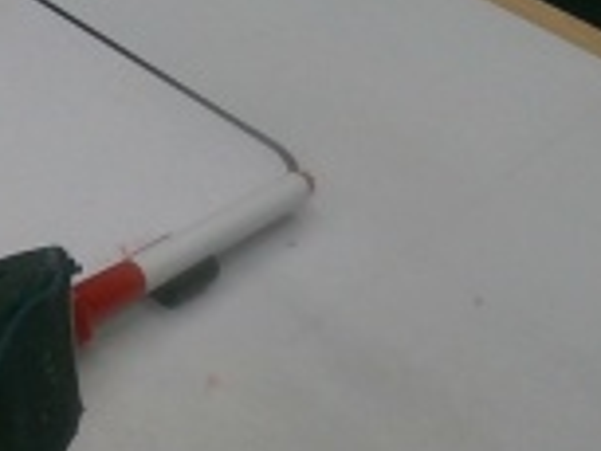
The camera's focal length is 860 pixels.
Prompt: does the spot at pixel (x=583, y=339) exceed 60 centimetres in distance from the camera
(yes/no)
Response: no

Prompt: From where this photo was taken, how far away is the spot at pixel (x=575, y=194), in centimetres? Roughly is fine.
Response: 32 centimetres

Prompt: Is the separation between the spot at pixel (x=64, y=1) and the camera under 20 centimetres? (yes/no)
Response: no

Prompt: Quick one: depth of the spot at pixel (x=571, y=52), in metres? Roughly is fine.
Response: 0.43 metres

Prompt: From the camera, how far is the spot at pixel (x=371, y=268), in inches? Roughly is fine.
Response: 10 inches

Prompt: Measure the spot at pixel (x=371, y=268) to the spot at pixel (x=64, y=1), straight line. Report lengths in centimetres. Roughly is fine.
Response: 18 centimetres

